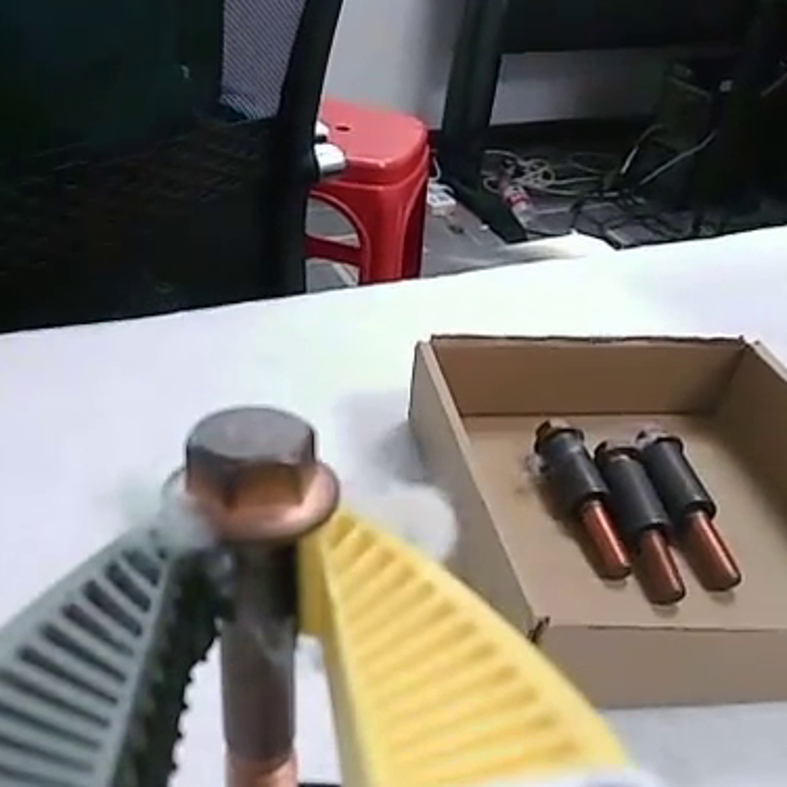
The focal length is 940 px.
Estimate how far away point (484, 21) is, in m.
2.282
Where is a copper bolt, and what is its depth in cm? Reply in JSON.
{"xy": [658, 574], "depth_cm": 34.3}
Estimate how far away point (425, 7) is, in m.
2.371
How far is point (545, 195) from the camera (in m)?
2.414
